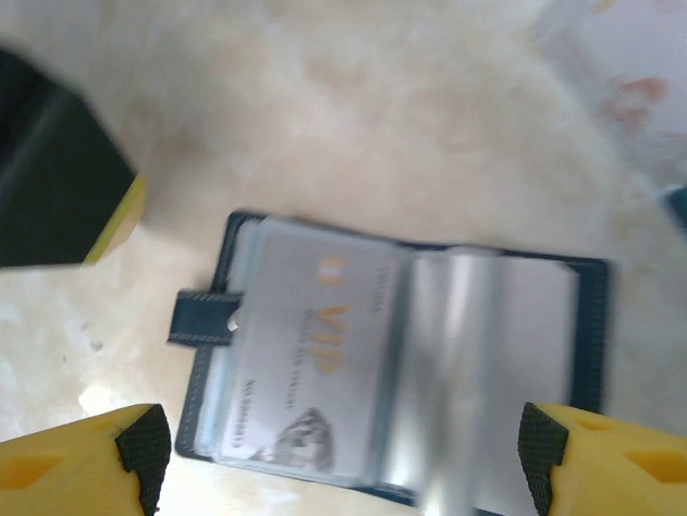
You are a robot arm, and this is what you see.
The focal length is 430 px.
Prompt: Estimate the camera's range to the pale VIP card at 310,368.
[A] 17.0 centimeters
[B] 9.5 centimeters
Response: A

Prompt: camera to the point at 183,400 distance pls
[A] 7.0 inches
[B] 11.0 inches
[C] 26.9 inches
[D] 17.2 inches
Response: A

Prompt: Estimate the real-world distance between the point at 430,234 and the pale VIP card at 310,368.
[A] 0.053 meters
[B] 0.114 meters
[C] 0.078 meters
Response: C

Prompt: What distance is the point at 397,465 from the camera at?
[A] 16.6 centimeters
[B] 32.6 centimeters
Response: A

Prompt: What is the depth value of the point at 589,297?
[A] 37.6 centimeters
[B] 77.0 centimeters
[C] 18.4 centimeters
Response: C

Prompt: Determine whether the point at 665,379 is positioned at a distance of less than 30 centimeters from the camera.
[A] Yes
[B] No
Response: A

